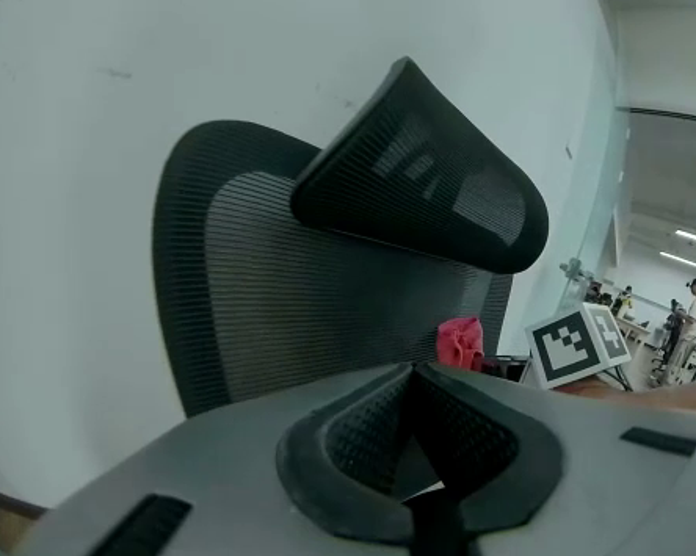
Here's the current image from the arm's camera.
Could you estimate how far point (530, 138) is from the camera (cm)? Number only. 41.8
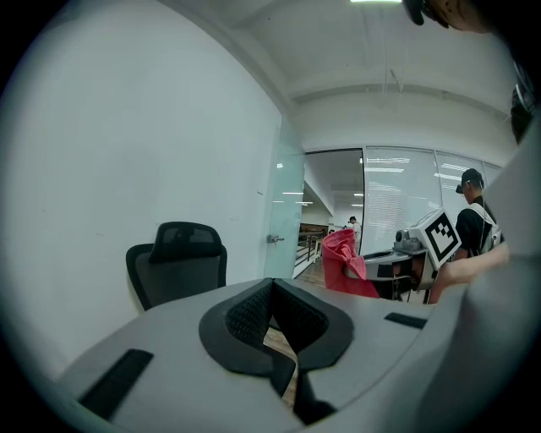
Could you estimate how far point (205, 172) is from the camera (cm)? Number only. 71.6
